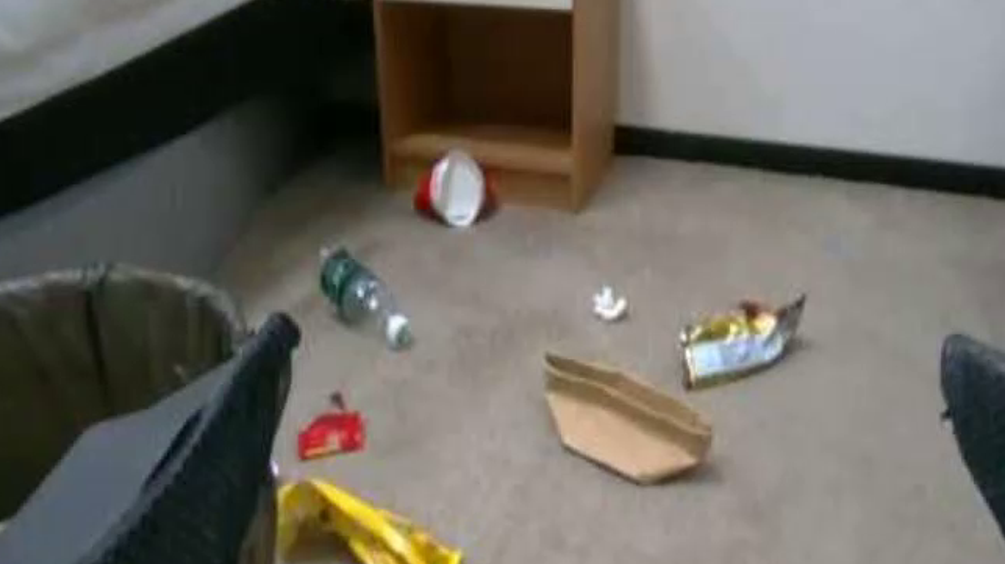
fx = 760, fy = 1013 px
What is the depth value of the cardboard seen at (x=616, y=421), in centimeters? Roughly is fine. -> Approximately 85 cm.
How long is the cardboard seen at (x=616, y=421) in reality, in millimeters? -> Approximately 193 mm.
